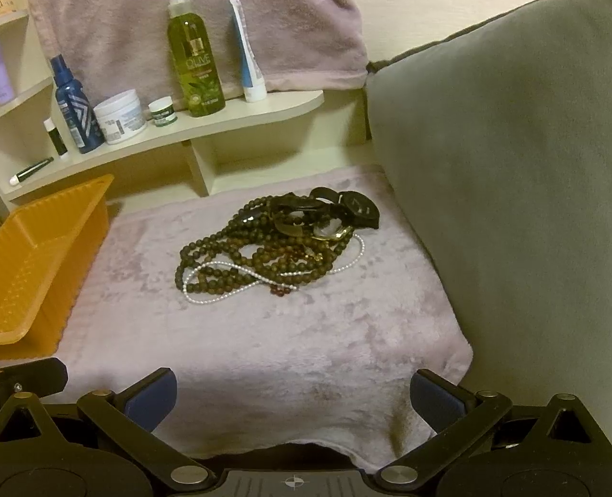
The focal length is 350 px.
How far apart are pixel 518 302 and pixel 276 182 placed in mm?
318

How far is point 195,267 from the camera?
1.117 ft

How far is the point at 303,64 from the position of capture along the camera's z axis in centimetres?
42.3

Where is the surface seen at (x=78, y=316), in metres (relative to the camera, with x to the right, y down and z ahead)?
(-0.242, 0.068, 0.320)

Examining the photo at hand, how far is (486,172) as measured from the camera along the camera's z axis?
0.775 ft

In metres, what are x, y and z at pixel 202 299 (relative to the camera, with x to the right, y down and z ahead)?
(-0.095, 0.047, 0.319)

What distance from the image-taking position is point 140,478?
0.05m

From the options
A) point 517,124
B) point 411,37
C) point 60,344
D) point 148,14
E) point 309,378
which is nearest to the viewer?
point 517,124

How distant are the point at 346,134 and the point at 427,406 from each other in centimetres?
46.1

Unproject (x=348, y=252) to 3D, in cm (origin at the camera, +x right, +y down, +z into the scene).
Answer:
(4.1, 0.3, 34.1)

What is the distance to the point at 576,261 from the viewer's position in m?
0.18

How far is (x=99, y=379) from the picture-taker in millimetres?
267

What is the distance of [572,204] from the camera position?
18.1 centimetres

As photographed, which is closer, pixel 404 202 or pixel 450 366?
pixel 450 366

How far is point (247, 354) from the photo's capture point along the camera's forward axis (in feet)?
0.88

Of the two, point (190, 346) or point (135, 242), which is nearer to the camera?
point (190, 346)

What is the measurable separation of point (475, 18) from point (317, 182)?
36.1cm

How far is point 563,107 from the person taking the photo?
0.17 m

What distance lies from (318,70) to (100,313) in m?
0.39

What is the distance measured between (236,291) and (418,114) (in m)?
0.23

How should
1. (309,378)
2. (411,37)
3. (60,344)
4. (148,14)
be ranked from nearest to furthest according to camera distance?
1. (309,378)
2. (60,344)
3. (148,14)
4. (411,37)

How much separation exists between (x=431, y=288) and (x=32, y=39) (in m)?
0.62

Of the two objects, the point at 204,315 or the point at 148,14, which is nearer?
the point at 204,315
